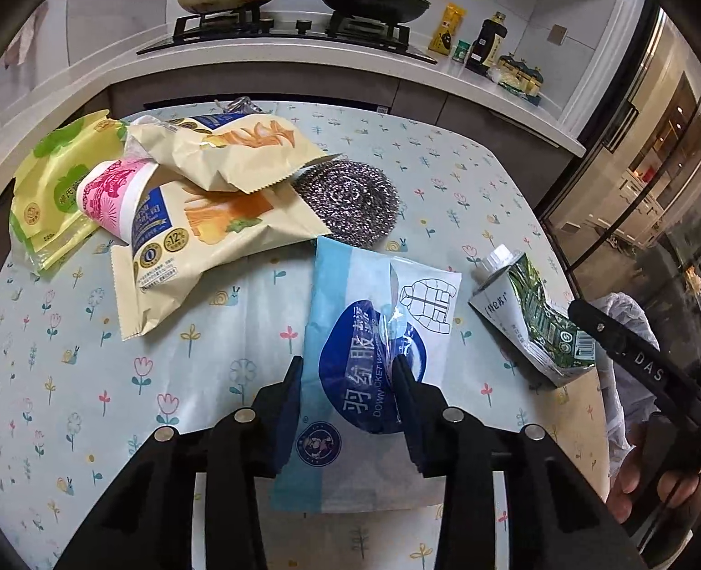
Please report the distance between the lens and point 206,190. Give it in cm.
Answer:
15.7 centimetres
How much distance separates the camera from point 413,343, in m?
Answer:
0.135 metres
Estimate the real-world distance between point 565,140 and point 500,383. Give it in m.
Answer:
0.831 metres
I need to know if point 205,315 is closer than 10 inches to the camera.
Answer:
yes
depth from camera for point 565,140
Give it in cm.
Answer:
56.5 centimetres
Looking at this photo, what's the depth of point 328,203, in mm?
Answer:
189 millimetres
